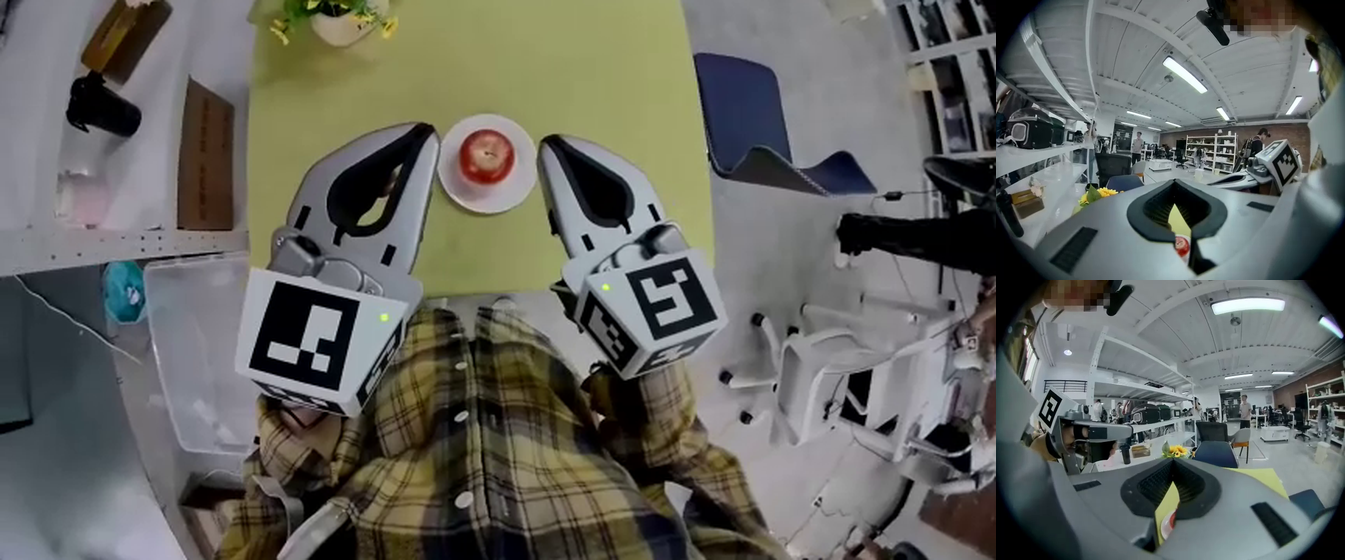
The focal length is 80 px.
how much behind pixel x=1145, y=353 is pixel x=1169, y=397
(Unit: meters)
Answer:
0.75
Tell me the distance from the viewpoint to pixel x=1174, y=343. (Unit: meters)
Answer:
1.78
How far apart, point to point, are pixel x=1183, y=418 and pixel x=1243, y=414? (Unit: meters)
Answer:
2.41
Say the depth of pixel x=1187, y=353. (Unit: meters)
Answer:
2.21
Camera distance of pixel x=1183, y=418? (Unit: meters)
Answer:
1.54
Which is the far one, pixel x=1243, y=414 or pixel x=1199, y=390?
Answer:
pixel x=1199, y=390
